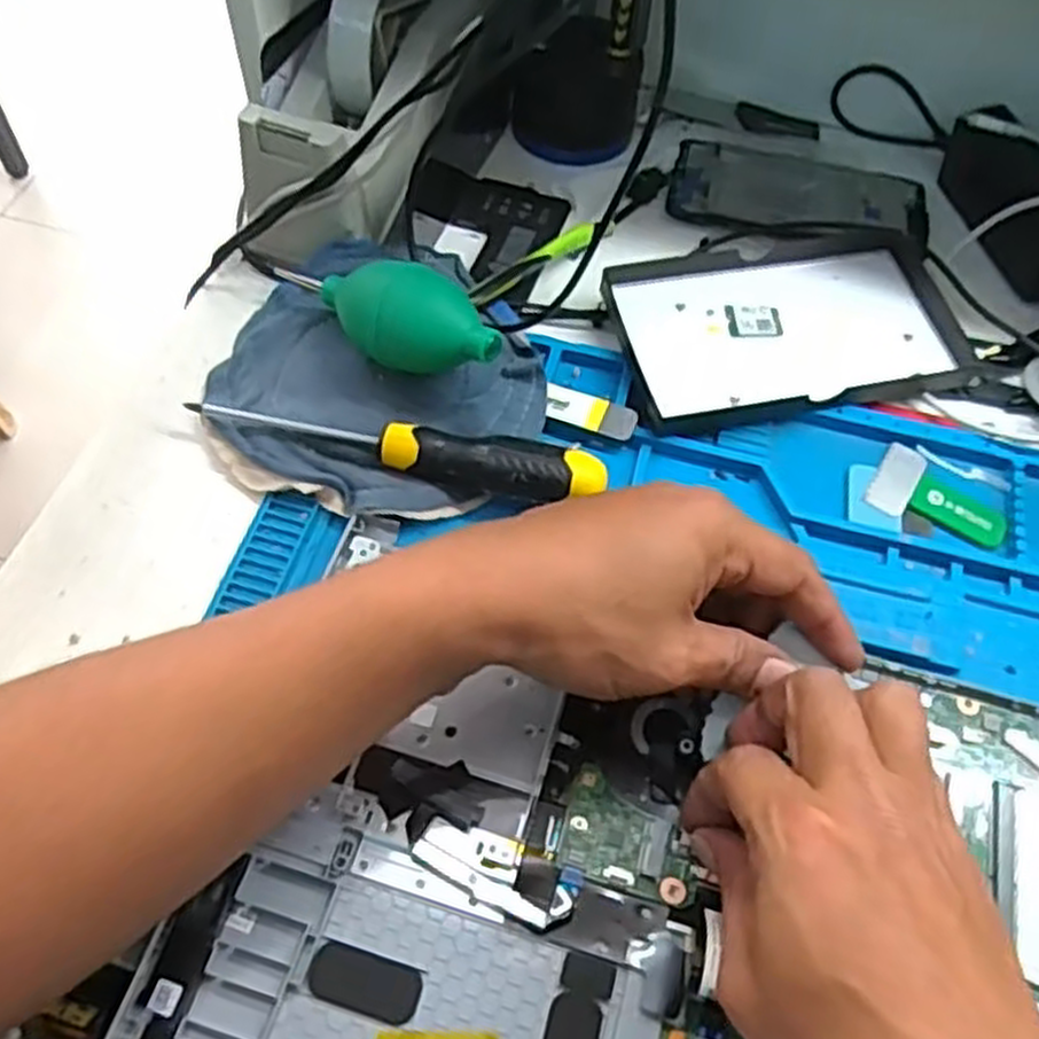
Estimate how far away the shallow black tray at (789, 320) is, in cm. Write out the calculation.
Edges: (627, 360), (948, 305)
Actual size across the view ≈ 17.6 cm
Size in the image = sqrt((948 - 627)^2 + (360 - 305)^2) = 326 px
Focal length ≈ 910 px
Depth = focal length * actual size / size in the image = 910 * 17.6 / 326 = 49.1 cm
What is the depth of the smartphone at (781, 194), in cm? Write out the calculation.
Edges: (669, 180), (928, 215)
Actual size across the view ≈ 16.1 cm
Size in the image = sqrt((928 - 669)^2 + (215 - 180)^2) = 261 px
Depth = focal length * actual size / size in the image = 910 * 16.1 / 261 = 56.1 cm
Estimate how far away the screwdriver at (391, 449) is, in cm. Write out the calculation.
Edges: (186, 408), (606, 482)
Actual size across the view ≈ 19.9 cm
Size in the image = sqrt((606 - 186)^2 + (482 - 408)^2) = 426 px
Depth = focal length * actual size / size in the image = 910 * 19.9 / 426 = 42.5 cm
